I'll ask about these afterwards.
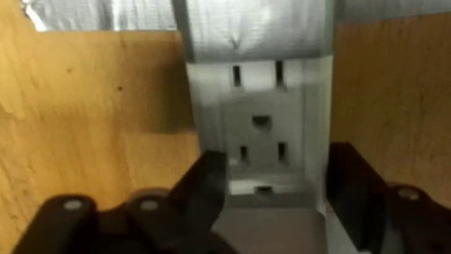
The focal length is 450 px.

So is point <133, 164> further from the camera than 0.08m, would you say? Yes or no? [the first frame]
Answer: Yes.
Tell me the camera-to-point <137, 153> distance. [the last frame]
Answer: Around 0.191m.
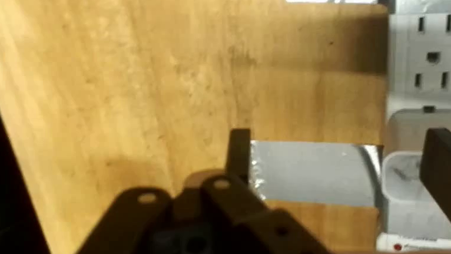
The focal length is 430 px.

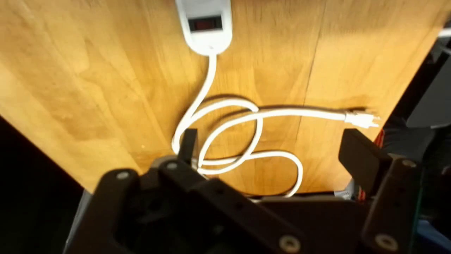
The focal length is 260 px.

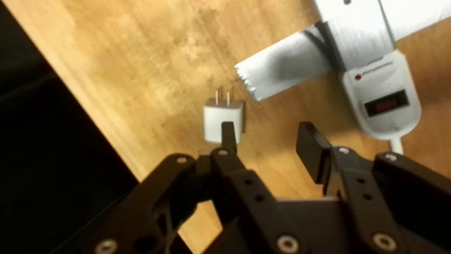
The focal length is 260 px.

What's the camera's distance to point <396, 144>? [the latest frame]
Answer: Around 0.257m.
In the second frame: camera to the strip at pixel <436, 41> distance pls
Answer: Around 0.205m.
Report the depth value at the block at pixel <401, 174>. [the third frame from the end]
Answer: Around 0.189m.
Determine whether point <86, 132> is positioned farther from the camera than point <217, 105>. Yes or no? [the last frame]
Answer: Yes.
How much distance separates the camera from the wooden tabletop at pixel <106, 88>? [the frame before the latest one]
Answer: Around 0.352m.
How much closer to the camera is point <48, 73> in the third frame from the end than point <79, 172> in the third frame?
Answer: 0.177m.
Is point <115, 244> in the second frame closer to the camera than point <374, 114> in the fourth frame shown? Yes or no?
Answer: Yes.
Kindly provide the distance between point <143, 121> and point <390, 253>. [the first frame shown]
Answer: Around 0.110m.
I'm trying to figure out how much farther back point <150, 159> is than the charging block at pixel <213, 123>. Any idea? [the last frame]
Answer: Around 0.079m.
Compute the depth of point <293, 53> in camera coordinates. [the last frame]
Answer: Around 0.257m.
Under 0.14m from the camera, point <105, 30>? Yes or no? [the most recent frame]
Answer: No.
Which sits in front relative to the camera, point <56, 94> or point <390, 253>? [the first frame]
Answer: Point <390, 253>.
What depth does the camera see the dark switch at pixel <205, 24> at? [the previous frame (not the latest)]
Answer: Around 0.254m.
